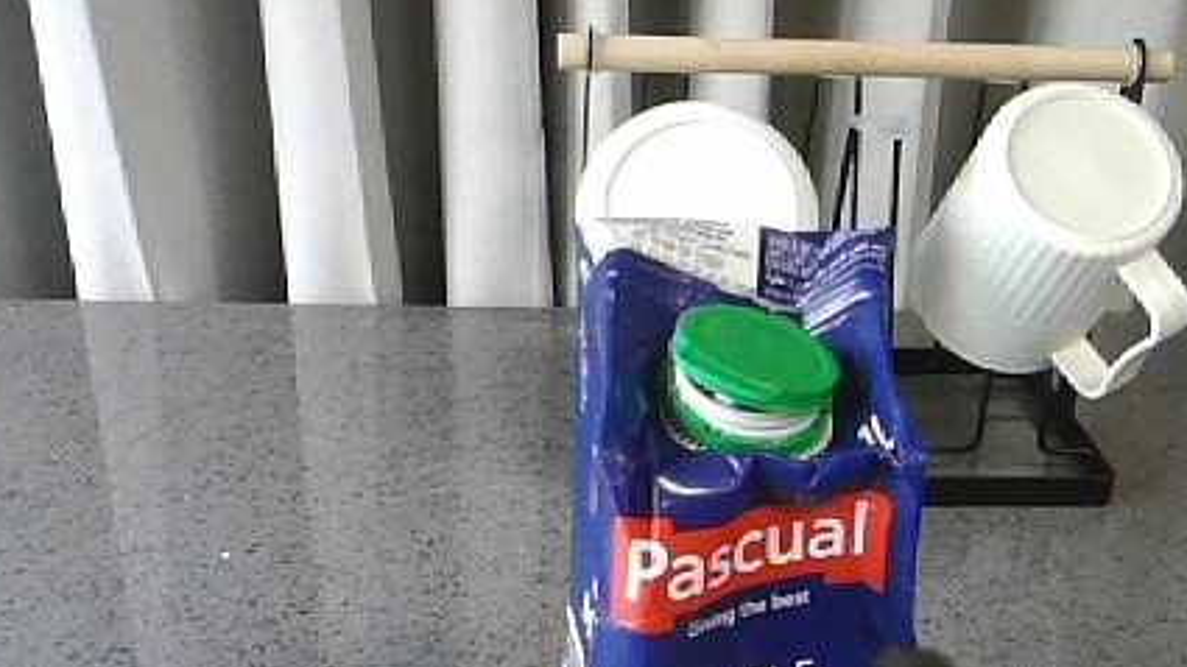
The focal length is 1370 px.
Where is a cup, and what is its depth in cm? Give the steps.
Position in the image: (1059, 205)
Endpoints: (998, 370), (1153, 117)
Span in pixels = sqrt((1153 - 998)^2 + (370 - 117)^2) = 297 px
True span: about 11.6 cm
Distance = focal length * true span / span in pixels = 1370 * 11.6 / 297 = 53.5 cm
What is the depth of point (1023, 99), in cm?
50.2
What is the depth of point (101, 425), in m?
0.592
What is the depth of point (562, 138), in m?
0.696
